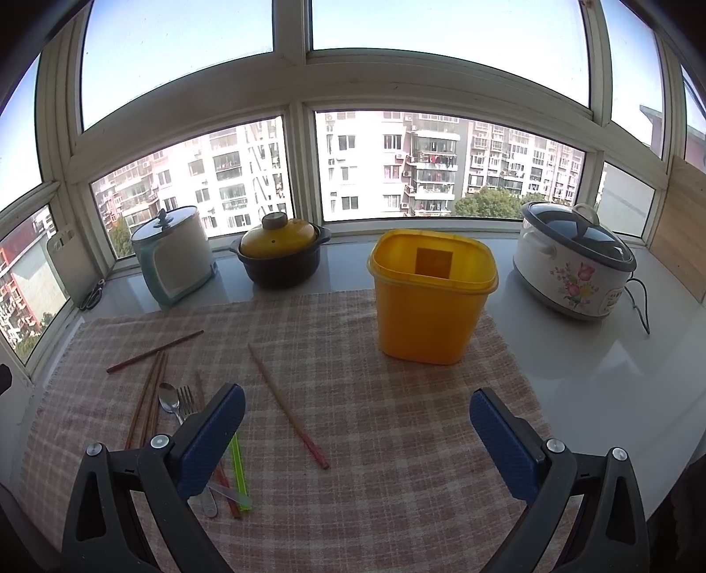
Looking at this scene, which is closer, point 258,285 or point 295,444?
point 295,444

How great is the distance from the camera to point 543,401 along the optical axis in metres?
0.28

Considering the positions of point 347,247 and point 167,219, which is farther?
point 347,247

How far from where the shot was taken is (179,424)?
27.5cm

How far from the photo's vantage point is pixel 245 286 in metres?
0.50

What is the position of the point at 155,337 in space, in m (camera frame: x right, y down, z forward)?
(-0.365, 0.056, 0.394)

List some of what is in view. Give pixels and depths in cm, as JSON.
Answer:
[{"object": "single chopstick", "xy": [285, 407], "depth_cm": 30.2}, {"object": "open yellow container", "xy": [430, 291], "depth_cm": 26.1}, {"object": "flowered rice cooker", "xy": [574, 260], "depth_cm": 32.8}, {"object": "green straw", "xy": [239, 467], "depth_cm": 24.0}]

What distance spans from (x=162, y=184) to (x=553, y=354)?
91.8 cm

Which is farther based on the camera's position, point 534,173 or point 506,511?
point 534,173

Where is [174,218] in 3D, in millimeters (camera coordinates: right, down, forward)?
(-379, -185, 453)

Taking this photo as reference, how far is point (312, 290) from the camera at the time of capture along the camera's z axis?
485 mm

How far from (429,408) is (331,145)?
1.830 feet

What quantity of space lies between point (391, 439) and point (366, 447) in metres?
0.03

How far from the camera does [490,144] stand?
546 millimetres

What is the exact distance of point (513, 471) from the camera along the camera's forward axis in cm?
6.5

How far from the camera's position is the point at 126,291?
20.43 inches

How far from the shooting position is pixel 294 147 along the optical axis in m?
0.49

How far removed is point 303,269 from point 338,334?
152 millimetres
